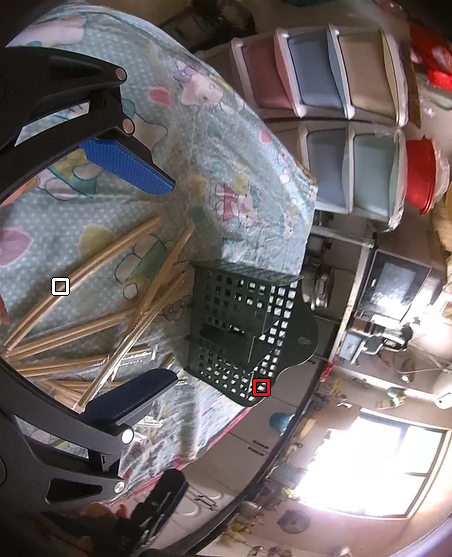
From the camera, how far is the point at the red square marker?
That's 11.5in.

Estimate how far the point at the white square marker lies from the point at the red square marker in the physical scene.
It comes to 11.5in.

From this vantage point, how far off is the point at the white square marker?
It's about 5.1in away.

